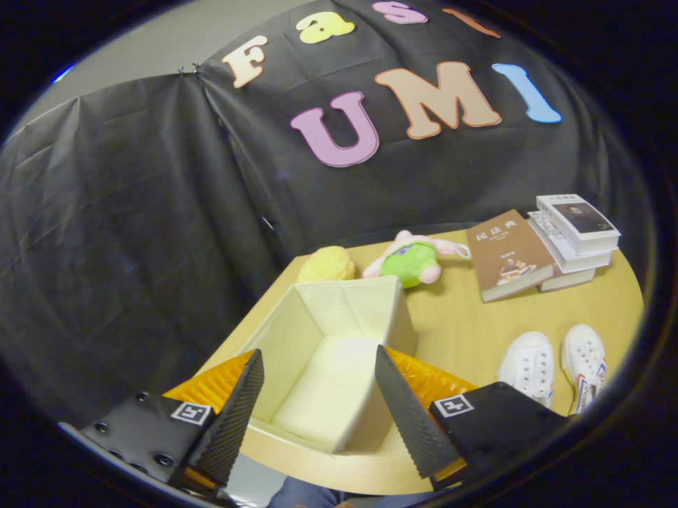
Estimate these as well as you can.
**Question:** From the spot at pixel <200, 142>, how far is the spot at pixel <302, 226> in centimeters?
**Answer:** approx. 68.3cm

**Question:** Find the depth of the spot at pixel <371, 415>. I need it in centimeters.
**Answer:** approx. 17.2cm

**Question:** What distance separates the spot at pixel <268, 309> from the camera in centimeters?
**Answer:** approx. 69.2cm

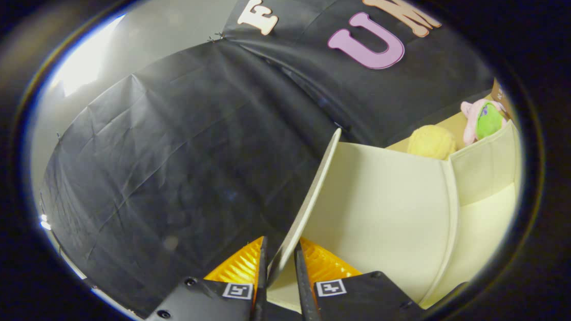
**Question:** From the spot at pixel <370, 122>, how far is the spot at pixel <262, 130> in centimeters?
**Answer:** approx. 57.0cm

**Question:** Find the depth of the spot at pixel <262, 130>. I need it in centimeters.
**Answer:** approx. 73.0cm

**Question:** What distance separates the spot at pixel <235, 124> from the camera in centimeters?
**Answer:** approx. 69.2cm

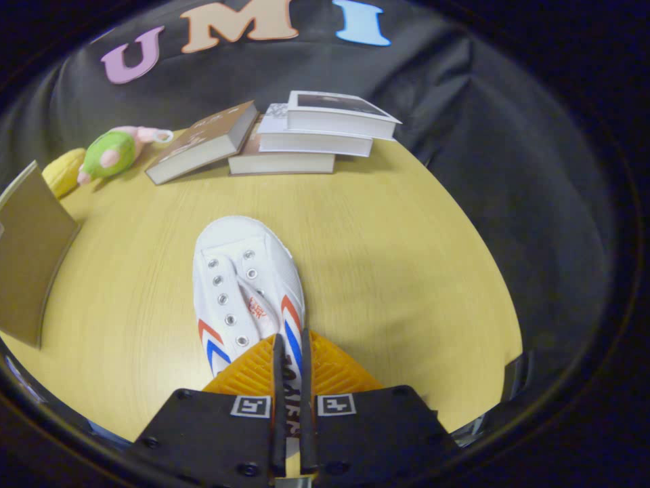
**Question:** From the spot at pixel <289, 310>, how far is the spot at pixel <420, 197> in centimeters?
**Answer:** approx. 29.2cm

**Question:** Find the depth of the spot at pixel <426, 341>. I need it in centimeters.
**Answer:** approx. 18.3cm

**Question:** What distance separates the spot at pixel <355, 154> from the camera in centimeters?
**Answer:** approx. 31.8cm

